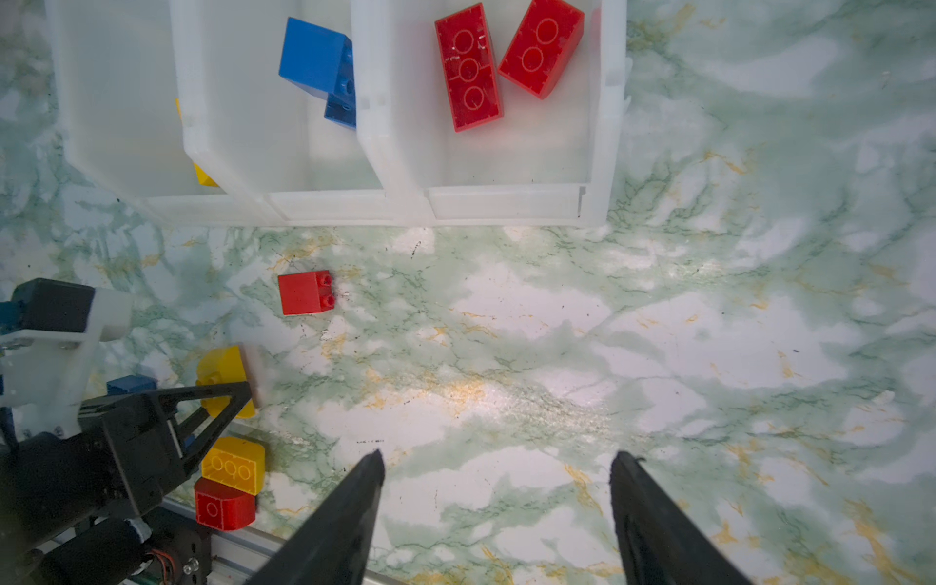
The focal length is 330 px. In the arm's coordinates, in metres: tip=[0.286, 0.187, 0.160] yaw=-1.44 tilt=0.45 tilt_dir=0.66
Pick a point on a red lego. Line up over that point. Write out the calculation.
Red lego: pixel (547, 37)
Where the gripper would land: (536, 343)
Error right in the picture ≈ 0.008 m
Error up in the picture ≈ 0.178 m
Picture right, in the arm's axes = (cos(yaw), sin(yaw)) = (cos(-1.44), sin(-1.44)) = (0.130, -0.991)
Picture up, in the arm's axes = (-sin(yaw), cos(yaw)) = (0.991, 0.130)
Move = error right × picture right + error up × picture up = 0.008 × (0.130, -0.991) + 0.178 × (0.991, 0.130) = (0.177, 0.015) m
Goal = tip + move = (0.286, 0.187) + (0.177, 0.015) = (0.463, 0.202) m
Length of the move = √(0.177² + 0.015²) = 0.178 m
Lined up before moving (within 0.02 m)? 0.178 ≥ 0.02, so no
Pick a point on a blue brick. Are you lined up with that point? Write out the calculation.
Blue brick: pixel (317, 62)
Where the gripper would land: (536, 343)
Error right in the picture ≈ -0.124 m
Error up in the picture ≈ 0.167 m
Picture right, in the arm's axes = (cos(yaw), sin(yaw)) = (cos(-1.44), sin(-1.44)) = (0.130, -0.991)
Picture up, in the arm's axes = (-sin(yaw), cos(yaw)) = (0.991, 0.130)
Move = error right × picture right + error up × picture up = -0.124 × (0.130, -0.991) + 0.167 × (0.991, 0.130) = (0.149, 0.145) m
Goal = tip + move = (0.286, 0.187) + (0.149, 0.145) = (0.435, 0.332) m
Length of the move = √(0.149² + 0.145²) = 0.208 m
Lined up (within 0.02 m)? 0.208 ≥ 0.02, so no
